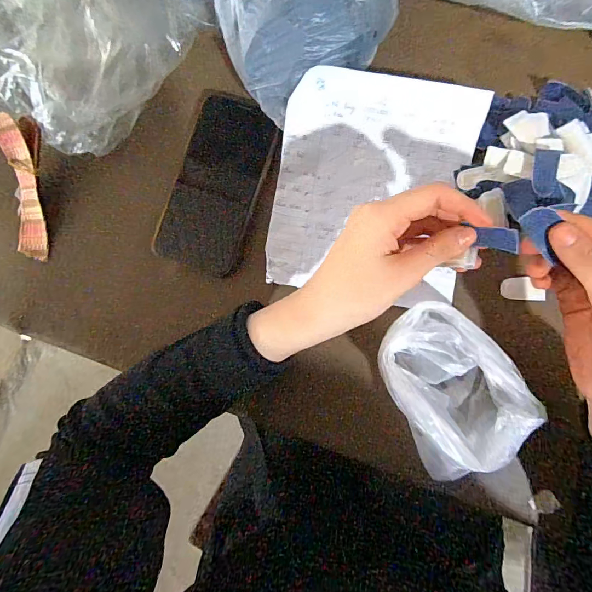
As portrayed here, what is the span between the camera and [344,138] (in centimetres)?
31.9

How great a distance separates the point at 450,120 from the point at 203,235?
256mm

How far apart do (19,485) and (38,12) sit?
1.118ft

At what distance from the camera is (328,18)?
0.851ft

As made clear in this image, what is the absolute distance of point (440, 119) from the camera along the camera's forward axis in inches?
11.99

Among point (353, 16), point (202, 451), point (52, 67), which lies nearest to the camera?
point (353, 16)

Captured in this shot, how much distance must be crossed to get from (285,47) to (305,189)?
0.12 meters

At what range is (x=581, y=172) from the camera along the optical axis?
0.924 ft

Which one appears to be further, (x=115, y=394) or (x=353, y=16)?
(x=115, y=394)

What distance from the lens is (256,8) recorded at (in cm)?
25.9

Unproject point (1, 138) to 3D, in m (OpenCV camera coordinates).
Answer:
(-0.256, -0.140, 0.325)

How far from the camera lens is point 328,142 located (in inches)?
12.66

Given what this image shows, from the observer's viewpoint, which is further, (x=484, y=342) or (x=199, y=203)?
(x=199, y=203)

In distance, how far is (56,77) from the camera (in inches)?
11.63

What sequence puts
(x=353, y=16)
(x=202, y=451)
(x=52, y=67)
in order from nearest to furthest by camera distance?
(x=353, y=16)
(x=52, y=67)
(x=202, y=451)

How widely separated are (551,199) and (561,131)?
5.8 centimetres

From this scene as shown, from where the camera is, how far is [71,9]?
0.28 m

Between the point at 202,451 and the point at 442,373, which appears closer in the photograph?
the point at 442,373

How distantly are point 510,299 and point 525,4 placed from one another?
252 millimetres

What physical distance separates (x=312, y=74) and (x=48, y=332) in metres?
0.33

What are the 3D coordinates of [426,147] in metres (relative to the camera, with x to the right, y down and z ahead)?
(0.118, -0.135, 0.316)

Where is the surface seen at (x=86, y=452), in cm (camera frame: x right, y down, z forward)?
(-14.8, 10.7, 29.7)

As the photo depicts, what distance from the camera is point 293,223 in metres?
0.34
